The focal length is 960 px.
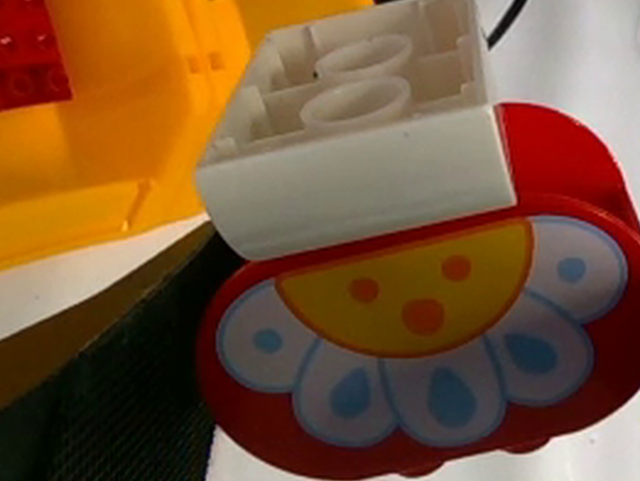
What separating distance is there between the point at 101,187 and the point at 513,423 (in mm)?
269

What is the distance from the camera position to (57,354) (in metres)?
0.101

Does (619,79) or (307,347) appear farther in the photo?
(619,79)

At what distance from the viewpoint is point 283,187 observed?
106 millimetres

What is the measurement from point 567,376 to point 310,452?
3.4 cm

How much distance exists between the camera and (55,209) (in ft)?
1.163

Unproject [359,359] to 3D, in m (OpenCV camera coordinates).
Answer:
(0.005, 0.014, 0.121)

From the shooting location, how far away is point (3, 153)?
387 mm

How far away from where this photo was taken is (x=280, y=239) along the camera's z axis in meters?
0.113

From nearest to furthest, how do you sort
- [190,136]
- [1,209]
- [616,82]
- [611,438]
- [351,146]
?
[351,146] < [1,209] < [190,136] < [611,438] < [616,82]

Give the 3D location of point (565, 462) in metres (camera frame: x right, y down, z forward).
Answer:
(0.173, 0.156, 0.677)

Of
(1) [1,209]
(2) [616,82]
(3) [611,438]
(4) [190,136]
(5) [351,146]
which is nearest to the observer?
(5) [351,146]

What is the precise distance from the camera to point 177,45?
359mm

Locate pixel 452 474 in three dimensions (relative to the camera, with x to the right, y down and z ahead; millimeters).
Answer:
(80, 138, 582)

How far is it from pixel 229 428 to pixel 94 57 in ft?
0.941

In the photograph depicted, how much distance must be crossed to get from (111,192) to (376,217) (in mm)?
275

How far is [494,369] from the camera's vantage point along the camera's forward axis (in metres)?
0.122

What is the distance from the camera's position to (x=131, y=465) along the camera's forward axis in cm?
11.1

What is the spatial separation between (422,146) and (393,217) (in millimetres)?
11

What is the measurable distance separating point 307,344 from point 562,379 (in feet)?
0.108

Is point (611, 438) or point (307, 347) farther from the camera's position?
point (611, 438)

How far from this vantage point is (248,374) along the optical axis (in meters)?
0.123

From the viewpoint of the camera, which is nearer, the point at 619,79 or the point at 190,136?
the point at 190,136
